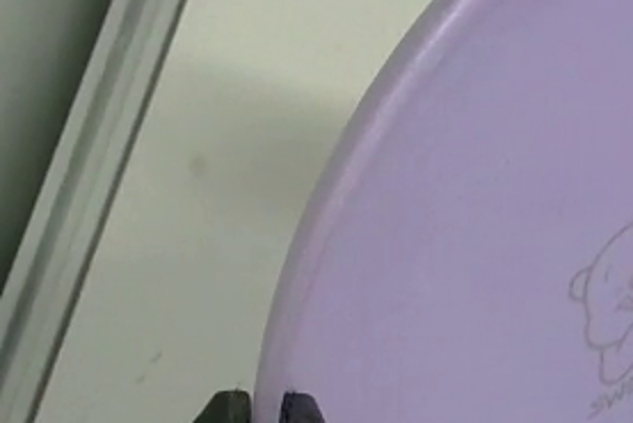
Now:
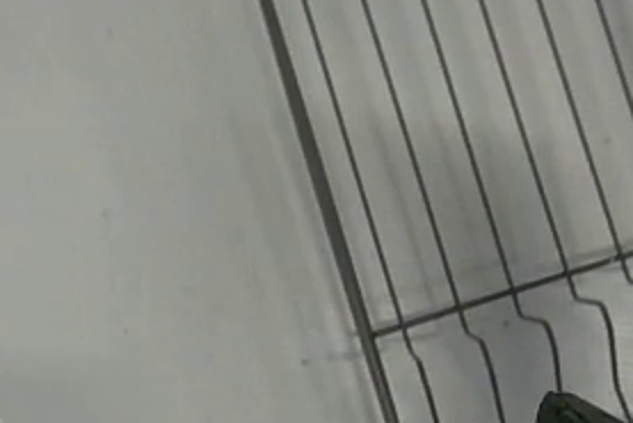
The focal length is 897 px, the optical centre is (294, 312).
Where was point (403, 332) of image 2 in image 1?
out of view
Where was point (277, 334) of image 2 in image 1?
out of view
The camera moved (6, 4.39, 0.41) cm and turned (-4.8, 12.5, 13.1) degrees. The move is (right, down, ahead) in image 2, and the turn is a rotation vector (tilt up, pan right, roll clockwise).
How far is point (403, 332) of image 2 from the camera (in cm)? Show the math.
Same point in image 1: out of view, so can't triangulate
Estimated depth ~ 45.7 cm
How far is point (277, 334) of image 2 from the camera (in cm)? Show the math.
Same point in image 1: out of view, so can't triangulate
Estimated depth ~ 45.2 cm
